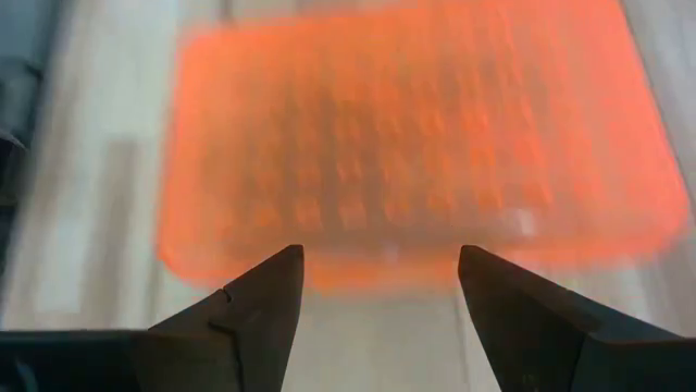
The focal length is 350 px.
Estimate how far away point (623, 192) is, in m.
0.179
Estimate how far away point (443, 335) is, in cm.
17.3
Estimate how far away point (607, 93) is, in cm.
19.3
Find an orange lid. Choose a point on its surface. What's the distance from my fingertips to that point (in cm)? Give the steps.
Where the fingertips would meet: at (383, 259), depth: about 10.9 cm
Orange lid: at (402, 131), depth: about 20.2 cm
Ahead = object depth - fingertip depth = 20.2 - 10.9 = 9.3 cm
Right of the fingertips: about 2.0 cm
Down from the fingertips: about -5.7 cm
Distance = sqrt(ahead^2 + right^2 + down^2) = sqrt(9.3^2 + 2.0^2 + (-5.7)^2) = 11.1 cm
